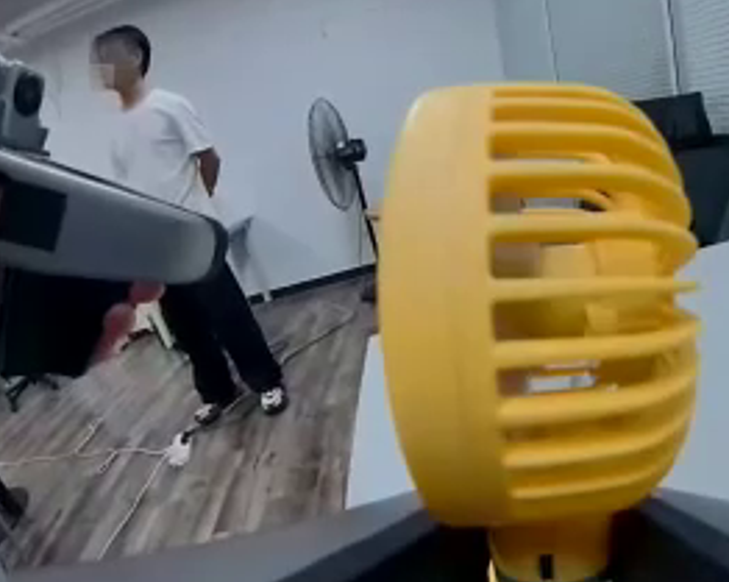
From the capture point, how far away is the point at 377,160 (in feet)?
10.895

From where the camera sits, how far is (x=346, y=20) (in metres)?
3.079

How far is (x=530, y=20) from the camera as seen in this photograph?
212.7 centimetres

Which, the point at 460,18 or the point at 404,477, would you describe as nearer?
the point at 404,477

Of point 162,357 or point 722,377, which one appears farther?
point 162,357

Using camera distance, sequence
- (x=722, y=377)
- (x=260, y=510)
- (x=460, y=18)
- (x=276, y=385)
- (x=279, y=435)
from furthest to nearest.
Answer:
1. (x=460, y=18)
2. (x=276, y=385)
3. (x=279, y=435)
4. (x=260, y=510)
5. (x=722, y=377)

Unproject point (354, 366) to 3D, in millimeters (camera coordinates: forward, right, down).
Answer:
(2268, -58, 387)

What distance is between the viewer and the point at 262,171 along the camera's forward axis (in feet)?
11.552

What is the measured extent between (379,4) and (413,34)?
36.3cm

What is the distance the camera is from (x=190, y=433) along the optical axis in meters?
2.118

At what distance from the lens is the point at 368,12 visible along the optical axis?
9.944 ft

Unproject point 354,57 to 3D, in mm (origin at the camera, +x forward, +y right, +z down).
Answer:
(3143, -175, -1780)

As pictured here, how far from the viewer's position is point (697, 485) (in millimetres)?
186

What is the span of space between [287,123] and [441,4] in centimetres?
150.1

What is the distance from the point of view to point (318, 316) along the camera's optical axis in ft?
10.247

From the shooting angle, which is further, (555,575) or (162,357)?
(162,357)

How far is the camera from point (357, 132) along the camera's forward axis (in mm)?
3293

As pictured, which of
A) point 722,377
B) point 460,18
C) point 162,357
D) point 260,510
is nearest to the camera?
point 722,377

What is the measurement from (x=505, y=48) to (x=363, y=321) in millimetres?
2218

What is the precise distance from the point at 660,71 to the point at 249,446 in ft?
7.144

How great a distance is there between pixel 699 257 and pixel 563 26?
1.837 meters

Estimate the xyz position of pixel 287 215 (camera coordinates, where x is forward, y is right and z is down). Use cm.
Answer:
(358.1, -62.7, -59.5)

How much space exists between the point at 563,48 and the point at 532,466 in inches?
91.31
